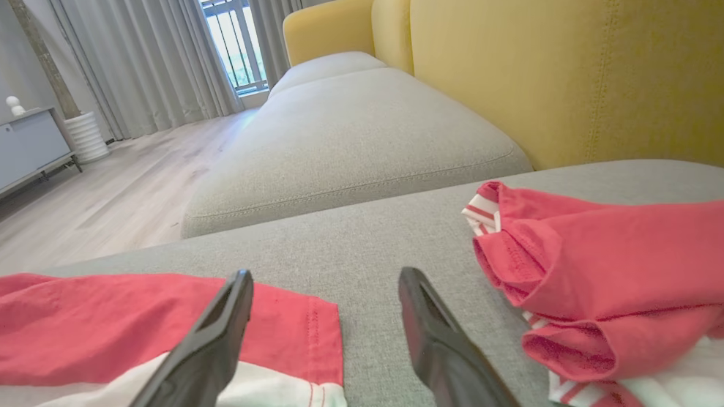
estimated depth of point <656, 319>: 147 mm
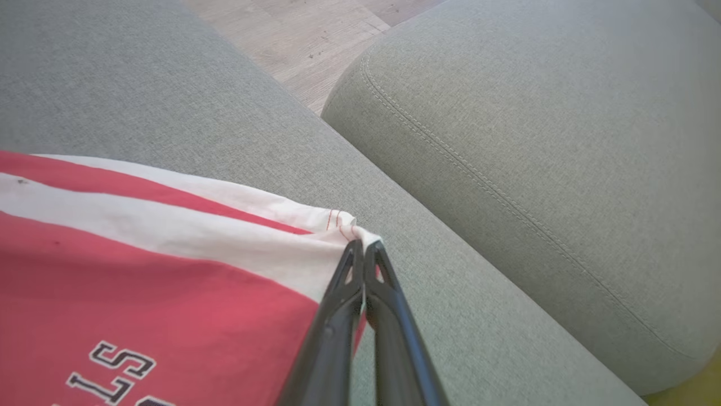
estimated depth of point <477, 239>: 311 mm
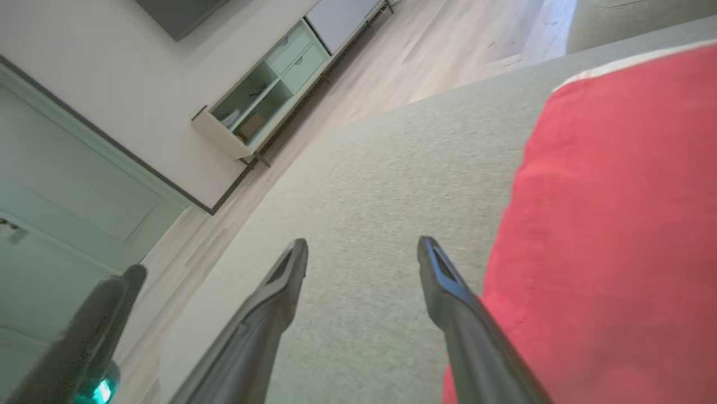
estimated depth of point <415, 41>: 1658 mm
